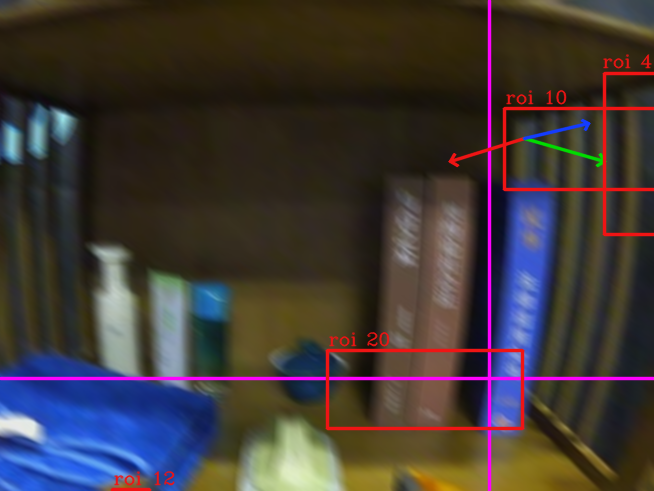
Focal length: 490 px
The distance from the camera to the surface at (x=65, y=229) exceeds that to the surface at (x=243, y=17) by 27.5 cm.
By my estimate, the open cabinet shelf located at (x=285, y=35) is 30.2 cm from the camera.
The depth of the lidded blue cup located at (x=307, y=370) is 48.4 cm.
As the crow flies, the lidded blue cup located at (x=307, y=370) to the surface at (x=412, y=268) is 16.6 cm.
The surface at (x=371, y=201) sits 58.1 cm from the camera.
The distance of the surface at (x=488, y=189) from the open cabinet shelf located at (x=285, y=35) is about 25.4 cm.
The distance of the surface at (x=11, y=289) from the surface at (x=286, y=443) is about 32.5 cm.
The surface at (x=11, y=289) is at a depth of 41.5 cm.
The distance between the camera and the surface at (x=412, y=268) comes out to 42.1 cm.
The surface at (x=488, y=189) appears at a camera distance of 45.1 cm.
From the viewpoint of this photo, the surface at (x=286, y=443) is 31.6 cm away.
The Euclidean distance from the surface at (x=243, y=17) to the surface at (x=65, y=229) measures 40.8 cm.
